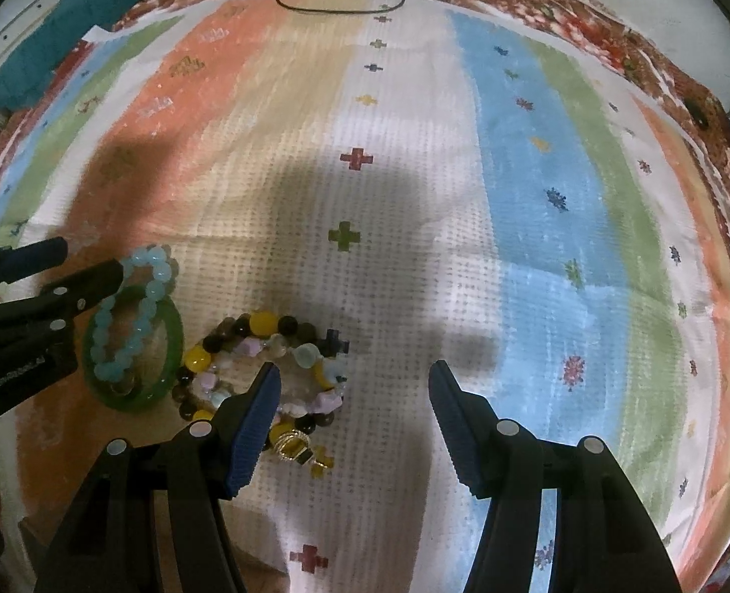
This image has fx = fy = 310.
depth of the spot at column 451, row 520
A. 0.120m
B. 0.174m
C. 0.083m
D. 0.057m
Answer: A.
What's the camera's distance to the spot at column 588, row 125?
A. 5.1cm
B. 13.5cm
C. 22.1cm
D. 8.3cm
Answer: C.
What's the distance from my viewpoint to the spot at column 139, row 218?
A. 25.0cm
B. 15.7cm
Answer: B.
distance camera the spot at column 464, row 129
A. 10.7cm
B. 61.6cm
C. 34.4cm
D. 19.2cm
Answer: D.
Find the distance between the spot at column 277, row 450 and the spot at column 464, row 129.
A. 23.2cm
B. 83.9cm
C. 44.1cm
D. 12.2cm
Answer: A.
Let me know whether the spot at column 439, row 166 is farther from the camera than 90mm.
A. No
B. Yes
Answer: B.
